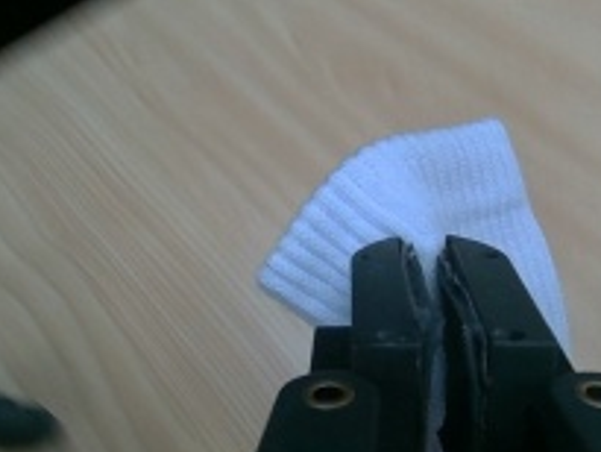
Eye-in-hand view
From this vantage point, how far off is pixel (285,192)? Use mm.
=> 268
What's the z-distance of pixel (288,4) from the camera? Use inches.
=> 13.0
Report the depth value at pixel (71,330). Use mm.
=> 254
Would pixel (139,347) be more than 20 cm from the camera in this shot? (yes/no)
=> yes
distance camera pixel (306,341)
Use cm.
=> 22.9
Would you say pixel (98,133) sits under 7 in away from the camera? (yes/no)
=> no
